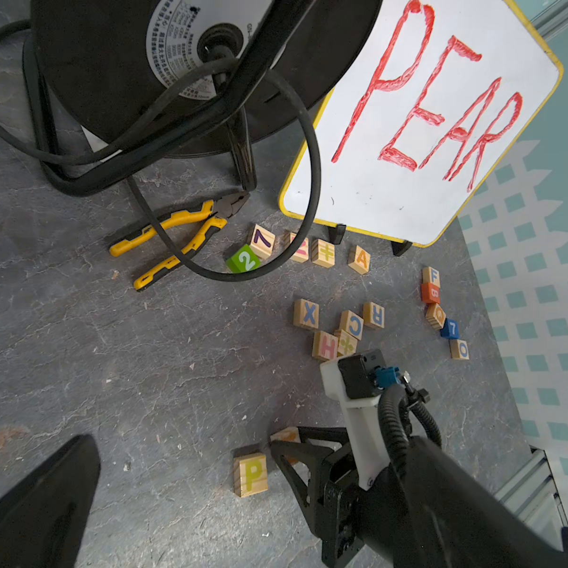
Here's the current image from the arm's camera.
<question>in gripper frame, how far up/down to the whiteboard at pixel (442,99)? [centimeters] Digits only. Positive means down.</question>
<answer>-9.3</answer>
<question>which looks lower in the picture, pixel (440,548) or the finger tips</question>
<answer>Pixel (440,548)</answer>
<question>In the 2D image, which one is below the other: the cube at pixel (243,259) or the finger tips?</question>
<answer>The finger tips</answer>
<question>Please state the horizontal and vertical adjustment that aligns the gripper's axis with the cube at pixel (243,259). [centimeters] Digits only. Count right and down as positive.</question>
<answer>(-0.7, 6.0)</answer>
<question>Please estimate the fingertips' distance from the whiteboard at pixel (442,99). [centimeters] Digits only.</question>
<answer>44.0</answer>
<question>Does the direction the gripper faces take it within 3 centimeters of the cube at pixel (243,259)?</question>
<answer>No</answer>
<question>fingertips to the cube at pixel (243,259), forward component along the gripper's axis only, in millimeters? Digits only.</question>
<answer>269</answer>
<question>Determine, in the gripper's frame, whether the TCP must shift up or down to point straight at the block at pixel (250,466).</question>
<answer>down</answer>
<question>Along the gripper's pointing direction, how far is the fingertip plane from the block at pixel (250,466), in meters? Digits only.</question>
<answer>0.132</answer>
